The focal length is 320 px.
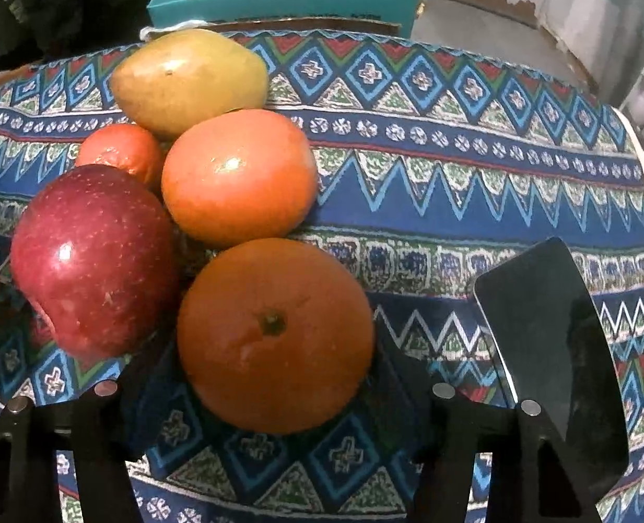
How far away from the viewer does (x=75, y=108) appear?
0.556 ft

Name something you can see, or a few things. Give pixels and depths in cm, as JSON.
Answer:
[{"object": "apple", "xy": [95, 262], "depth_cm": 7.9}, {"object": "orange", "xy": [275, 335], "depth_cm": 8.2}, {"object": "blue zigzag-patterned cloth", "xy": [445, 200], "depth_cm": 16.4}]

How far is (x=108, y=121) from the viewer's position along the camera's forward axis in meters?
0.169

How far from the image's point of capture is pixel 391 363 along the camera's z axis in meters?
0.091

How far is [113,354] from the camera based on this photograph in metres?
0.092

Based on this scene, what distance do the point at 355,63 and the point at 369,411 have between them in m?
0.196

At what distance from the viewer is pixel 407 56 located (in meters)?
0.179

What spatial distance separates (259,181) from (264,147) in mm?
12

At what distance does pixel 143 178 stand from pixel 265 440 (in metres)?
0.128

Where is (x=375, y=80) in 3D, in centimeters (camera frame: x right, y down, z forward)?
(3.7, -11.1, 17.7)

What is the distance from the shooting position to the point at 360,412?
0.126 m

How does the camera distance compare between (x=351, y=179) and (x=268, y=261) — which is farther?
(x=351, y=179)

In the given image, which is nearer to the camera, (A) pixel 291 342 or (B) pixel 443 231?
(A) pixel 291 342

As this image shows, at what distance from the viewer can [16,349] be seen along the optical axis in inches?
4.46

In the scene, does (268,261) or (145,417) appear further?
(268,261)

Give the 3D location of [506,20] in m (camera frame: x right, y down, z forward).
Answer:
(0.959, -1.119, 1.034)

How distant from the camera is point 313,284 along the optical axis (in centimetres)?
9.1

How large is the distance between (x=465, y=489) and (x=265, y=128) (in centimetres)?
12.0
